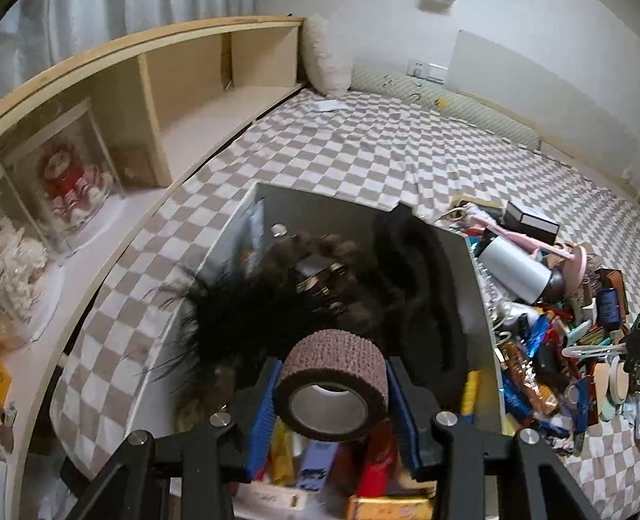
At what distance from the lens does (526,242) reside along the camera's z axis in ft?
1.23

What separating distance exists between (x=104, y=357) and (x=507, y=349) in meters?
0.51

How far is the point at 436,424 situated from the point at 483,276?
391mm

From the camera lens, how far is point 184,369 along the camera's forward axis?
199 millimetres

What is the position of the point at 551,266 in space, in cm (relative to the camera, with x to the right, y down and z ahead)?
(43.5, -0.2, 40.8)

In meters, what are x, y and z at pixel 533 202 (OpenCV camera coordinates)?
(0.578, -0.179, 0.613)

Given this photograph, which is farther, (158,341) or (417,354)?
(158,341)

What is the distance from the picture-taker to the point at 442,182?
0.61 m

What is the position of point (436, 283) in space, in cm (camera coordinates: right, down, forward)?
(10.9, 2.1, 25.2)

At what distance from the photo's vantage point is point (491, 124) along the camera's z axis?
36.48 inches

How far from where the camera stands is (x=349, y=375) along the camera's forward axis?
0.282 feet

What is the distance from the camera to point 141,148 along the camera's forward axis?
14.68 inches

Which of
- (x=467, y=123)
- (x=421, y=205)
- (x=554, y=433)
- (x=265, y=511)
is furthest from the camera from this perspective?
(x=467, y=123)

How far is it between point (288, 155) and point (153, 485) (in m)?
0.61

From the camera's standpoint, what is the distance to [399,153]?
66.4 cm

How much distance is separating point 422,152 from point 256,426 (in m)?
0.77

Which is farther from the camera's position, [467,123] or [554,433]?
[467,123]

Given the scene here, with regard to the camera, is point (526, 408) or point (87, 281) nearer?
point (526, 408)

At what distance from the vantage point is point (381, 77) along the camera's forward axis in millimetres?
964

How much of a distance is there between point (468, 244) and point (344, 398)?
268 mm

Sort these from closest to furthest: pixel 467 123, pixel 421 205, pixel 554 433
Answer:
pixel 554 433
pixel 421 205
pixel 467 123

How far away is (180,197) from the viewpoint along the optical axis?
449mm

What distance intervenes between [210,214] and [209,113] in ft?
1.52
